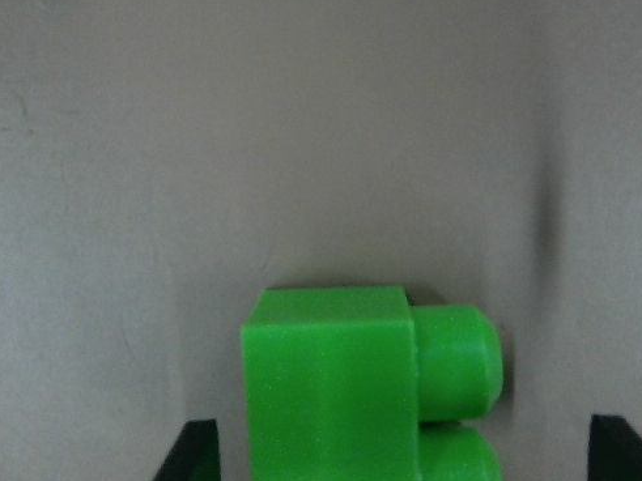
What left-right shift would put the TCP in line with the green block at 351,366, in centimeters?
Roughly 1.3 centimeters to the left for the green block at 351,366.
